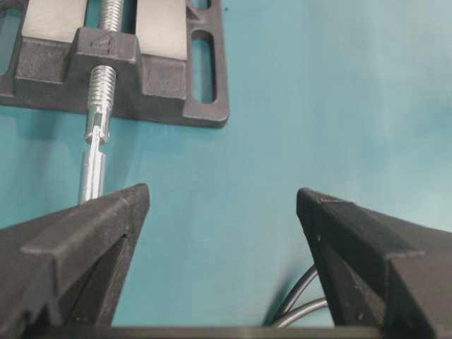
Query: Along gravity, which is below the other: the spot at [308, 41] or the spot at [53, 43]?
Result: It's the spot at [308, 41].
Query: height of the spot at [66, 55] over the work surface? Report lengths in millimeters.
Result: It's 31 mm up.
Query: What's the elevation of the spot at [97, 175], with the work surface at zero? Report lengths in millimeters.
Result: It's 38 mm up.
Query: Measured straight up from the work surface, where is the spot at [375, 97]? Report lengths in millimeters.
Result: It's 0 mm up.
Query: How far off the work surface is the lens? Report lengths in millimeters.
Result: The camera is at 239 mm.
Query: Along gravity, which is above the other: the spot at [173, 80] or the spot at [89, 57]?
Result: It's the spot at [89, 57].
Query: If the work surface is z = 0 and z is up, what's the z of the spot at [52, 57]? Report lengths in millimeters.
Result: Its height is 30 mm.
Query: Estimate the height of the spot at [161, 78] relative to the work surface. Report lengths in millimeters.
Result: It's 29 mm up.
